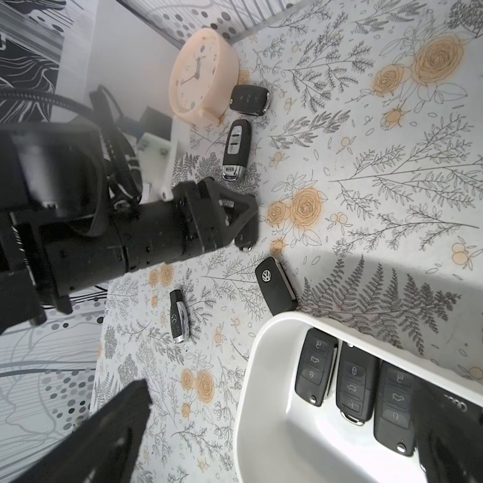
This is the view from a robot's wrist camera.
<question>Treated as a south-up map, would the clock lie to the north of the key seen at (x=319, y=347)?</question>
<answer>No</answer>
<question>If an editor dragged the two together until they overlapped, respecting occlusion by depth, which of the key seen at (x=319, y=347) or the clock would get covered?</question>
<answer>The clock</answer>
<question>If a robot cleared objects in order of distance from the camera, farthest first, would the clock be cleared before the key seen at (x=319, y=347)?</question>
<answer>Yes</answer>
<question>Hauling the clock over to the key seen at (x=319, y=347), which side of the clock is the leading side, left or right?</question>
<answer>Right</answer>
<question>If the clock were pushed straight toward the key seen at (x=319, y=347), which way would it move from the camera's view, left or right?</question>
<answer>Right</answer>
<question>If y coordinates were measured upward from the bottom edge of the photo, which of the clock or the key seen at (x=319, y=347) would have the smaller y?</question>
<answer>The key</answer>
